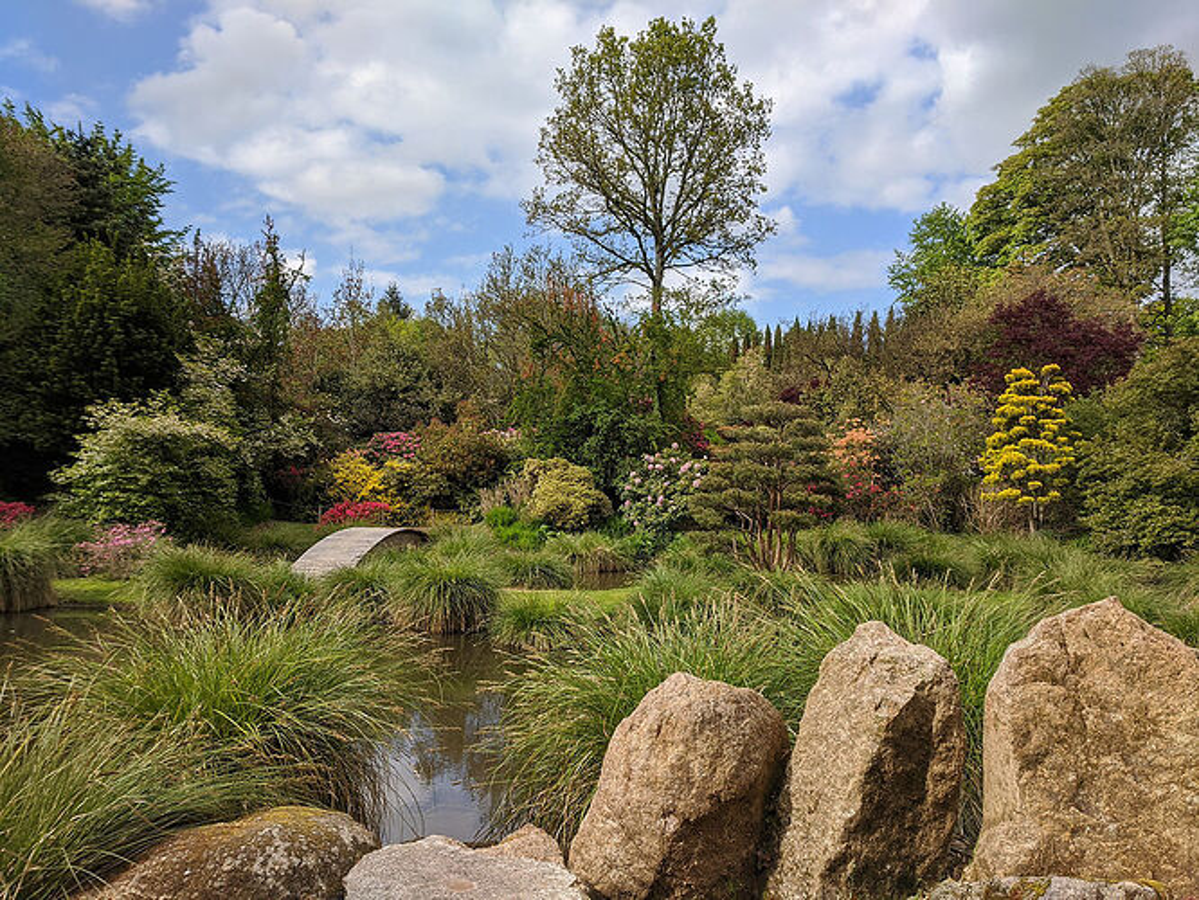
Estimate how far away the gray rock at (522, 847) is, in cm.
316.0
